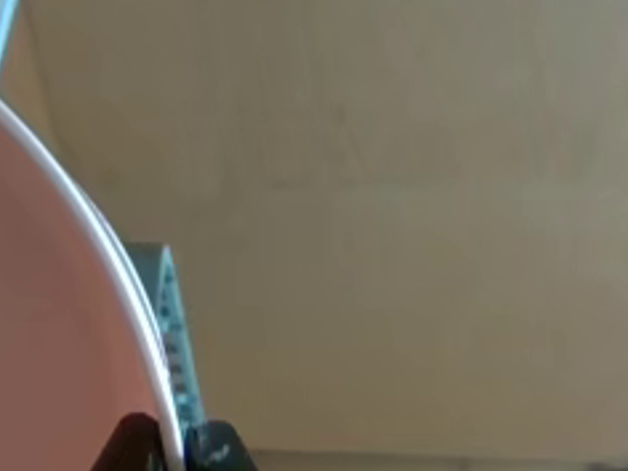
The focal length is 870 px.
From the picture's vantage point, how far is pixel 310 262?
915mm

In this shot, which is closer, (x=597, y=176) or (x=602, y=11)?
(x=602, y=11)

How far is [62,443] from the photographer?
125 mm

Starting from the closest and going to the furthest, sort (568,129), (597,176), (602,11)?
(602,11) < (568,129) < (597,176)

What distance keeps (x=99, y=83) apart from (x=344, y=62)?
0.199m

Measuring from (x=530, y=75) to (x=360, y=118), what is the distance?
0.137 meters

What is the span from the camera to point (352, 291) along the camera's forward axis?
0.965 meters

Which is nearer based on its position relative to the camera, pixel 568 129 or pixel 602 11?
pixel 602 11

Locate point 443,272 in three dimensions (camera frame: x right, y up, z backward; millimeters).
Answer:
(128, -36, -936)

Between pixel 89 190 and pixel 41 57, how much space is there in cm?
17.8

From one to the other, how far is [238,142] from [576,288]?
419 mm

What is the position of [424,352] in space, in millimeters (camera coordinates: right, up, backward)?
(125, -136, -1084)

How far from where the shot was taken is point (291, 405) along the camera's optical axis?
47.65 inches

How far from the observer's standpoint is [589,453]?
1344mm

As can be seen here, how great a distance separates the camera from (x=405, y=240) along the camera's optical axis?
0.884 metres

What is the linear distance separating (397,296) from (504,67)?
34.8 cm

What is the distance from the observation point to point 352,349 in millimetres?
1076

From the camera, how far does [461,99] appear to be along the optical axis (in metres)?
0.720

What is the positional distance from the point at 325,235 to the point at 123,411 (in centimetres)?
75.5

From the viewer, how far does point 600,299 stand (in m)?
0.983

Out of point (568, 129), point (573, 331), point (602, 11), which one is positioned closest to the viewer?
point (602, 11)

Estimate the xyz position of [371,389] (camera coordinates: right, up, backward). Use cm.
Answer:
(6.7, -19.6, -116.7)

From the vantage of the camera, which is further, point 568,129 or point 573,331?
point 573,331
